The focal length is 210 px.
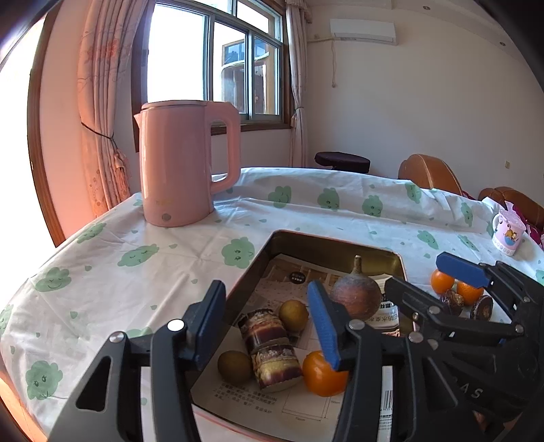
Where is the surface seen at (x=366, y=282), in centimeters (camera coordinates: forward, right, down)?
(16.1, 8.7, 4.3)

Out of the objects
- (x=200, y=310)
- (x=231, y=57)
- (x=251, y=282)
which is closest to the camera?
(x=200, y=310)

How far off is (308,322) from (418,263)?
19.7cm

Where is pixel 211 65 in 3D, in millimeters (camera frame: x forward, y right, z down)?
(1058, -381, -1163)

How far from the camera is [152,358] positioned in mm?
54

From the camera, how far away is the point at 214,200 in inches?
16.77

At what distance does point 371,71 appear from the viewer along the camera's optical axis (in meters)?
1.609

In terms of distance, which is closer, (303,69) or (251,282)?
(251,282)

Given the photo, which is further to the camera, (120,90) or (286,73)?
(286,73)

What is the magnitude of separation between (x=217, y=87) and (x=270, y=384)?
1.682 m

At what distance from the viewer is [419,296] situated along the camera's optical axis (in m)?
0.092

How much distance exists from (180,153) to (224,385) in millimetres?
314

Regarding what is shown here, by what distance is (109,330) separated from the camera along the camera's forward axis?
14.8cm

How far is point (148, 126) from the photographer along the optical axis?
25.8 centimetres

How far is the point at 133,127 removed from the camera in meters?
0.760

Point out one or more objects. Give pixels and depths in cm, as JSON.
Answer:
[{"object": "desk", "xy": [143, 272], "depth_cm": 23.0}, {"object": "stem", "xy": [357, 266], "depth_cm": 17.2}, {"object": "tin box", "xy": [326, 240], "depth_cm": 22.1}, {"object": "pink kettle", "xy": [180, 163], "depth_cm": 30.2}]

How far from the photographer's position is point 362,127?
200.4cm

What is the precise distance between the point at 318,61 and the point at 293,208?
8.385 feet
